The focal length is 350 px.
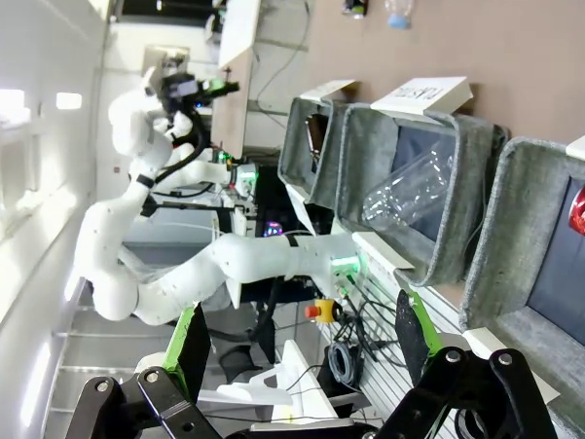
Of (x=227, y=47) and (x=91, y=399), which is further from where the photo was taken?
(x=227, y=47)

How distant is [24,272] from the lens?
8.127 feet

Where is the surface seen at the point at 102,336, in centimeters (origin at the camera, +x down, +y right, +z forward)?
(137.3, -223.6, 361.8)

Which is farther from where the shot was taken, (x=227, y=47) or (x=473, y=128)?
(x=227, y=47)

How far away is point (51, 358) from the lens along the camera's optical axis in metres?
2.898

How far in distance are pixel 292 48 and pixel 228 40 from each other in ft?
1.682

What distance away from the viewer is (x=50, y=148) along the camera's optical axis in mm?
3169

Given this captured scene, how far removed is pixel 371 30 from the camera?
683 mm

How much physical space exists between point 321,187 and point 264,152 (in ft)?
5.488

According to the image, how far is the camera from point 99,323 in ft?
12.489

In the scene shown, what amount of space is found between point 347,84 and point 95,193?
5.595 metres

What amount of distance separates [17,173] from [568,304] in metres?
3.435

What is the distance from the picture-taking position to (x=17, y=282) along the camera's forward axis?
2.294 meters

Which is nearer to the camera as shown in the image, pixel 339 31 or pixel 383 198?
pixel 383 198

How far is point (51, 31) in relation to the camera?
2.711 m

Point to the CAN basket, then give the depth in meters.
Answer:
(520, 237), 0.348 meters

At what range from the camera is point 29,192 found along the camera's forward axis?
2674 millimetres

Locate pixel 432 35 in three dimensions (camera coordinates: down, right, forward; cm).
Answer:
(-31.0, 23.7, 51.1)
